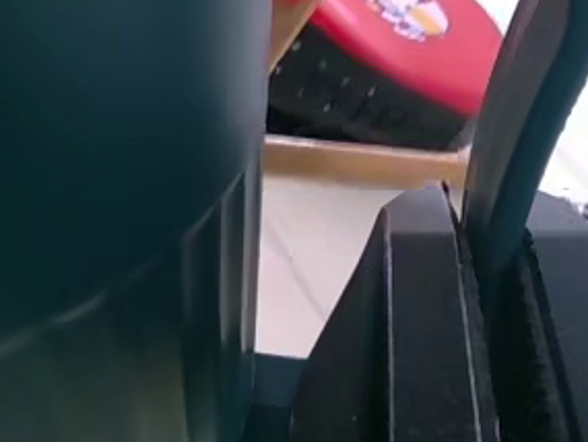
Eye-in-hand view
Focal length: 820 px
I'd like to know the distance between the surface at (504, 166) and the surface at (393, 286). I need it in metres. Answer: The distance is about 0.014m.
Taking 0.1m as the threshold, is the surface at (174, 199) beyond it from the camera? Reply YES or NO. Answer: NO
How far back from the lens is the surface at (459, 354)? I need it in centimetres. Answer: Looks like 6.4cm.
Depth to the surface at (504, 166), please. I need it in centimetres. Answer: I'd say 7.0cm.
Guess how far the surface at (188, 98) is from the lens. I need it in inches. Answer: I'd estimate 2.6in.
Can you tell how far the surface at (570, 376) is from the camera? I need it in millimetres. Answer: Roughly 61mm.
